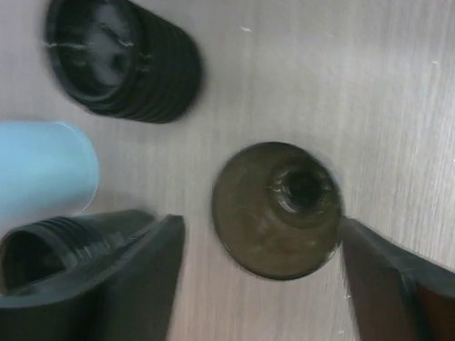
In reality, the black cup at 130,65 is 8.5 cm wide.
Comparing the black cup at 130,65 with the light-blue cup at 37,165, the object at greater depth is the light-blue cup.
The distance of the black cup at 130,65 from the light-blue cup at 37,165 is about 14.9 cm.
